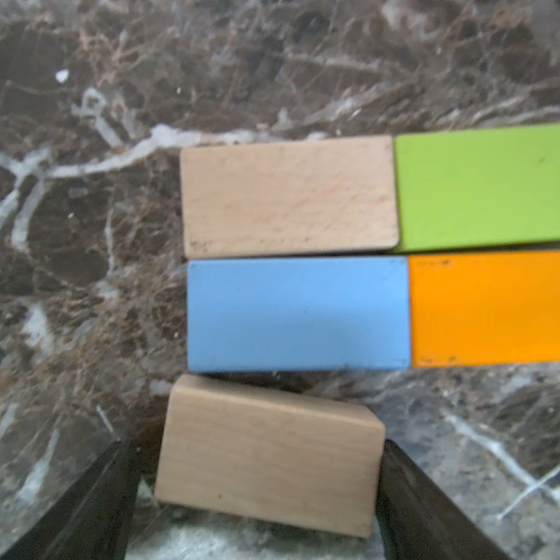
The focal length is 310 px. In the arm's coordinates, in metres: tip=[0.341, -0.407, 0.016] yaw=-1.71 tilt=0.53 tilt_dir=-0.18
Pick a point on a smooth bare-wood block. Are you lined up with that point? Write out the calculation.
Smooth bare-wood block: at (271, 456)
Spot straight below the gripper: (251, 456)
Offset right in the picture ≈ 0.005 m
Offset up in the picture ≈ 0.006 m
Picture right, in the arm's axes = (cos(yaw), sin(yaw)) = (cos(-1.71), sin(-1.71)) = (-0.139, -0.990)
Picture up, in the arm's axes = (-sin(yaw), cos(yaw)) = (0.990, -0.139)
Move = offset right × picture right + offset up × picture up = 0.005 × (-0.139, -0.990) + 0.006 × (0.990, -0.139) = (0.005, -0.006) m
Goal = tip + move = (0.341, -0.407) + (0.005, -0.006) = (0.346, -0.413) m
Length of the move = √(0.005² + (-0.006)²) = 0.008 m
Lined up (within 0.02 m)? 0.008 < 0.02, so yes
